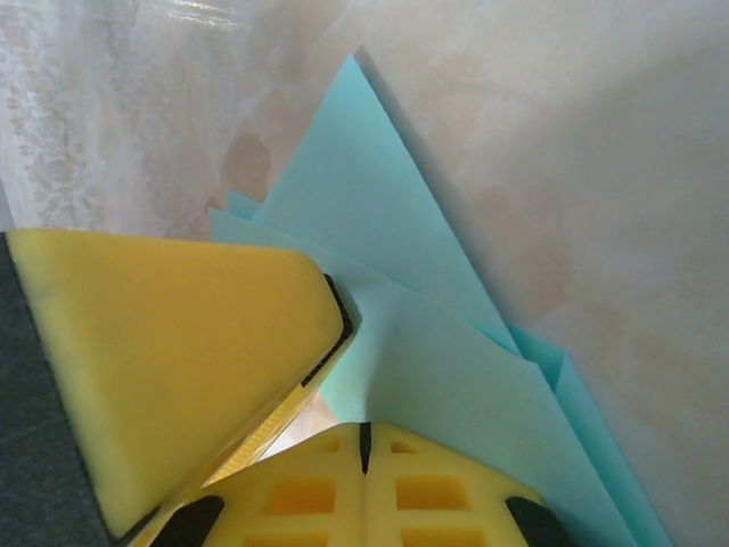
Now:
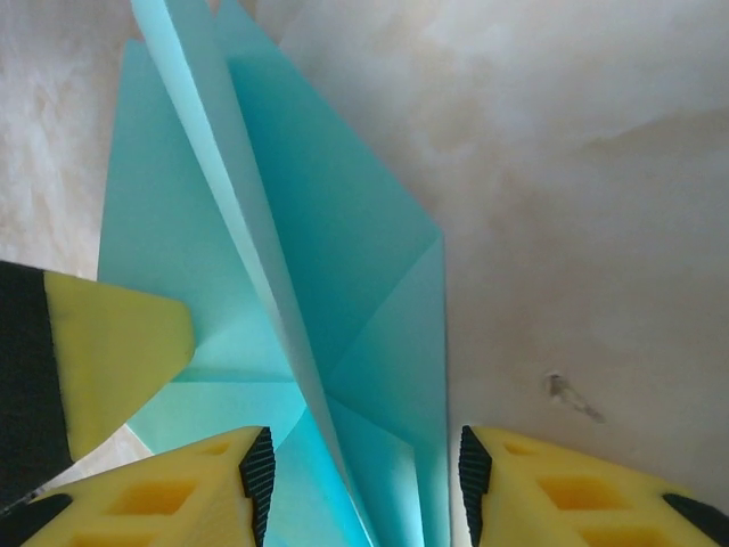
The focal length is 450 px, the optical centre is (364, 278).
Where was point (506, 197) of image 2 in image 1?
[661, 377]
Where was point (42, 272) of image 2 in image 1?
moved
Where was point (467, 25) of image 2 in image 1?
[512, 154]
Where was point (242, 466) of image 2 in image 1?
on the gripper
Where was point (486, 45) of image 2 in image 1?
[549, 171]
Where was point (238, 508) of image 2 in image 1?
on the gripper
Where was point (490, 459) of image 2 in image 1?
on the gripper
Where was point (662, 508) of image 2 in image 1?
on the gripper
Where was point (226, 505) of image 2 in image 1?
on the gripper
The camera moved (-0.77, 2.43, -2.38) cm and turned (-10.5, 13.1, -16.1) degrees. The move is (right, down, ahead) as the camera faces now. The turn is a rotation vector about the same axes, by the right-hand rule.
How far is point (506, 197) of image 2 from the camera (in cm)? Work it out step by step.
In image 1: (661, 377)
Lens distortion: small
With the camera's turn undone = (661, 377) rotated by (10.5, -13.1, 16.1) degrees = (503, 342)
Parallax in y = 342 − 197 = 145 px
Pixels from centre = 342 − 278 = 64 px
Depth = (focal length × move down − pixels from centre × move ahead) / parallax = (450 × 2.43 − 64 × (-2.38)) / 145 = (1093.5 − (-152.32)) / 145 = 1245.82 / 145 = 8.6 cm
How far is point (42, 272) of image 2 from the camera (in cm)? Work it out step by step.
In image 1: it moved, so can't triangulate
Estimated depth ≈ 7.9 cm
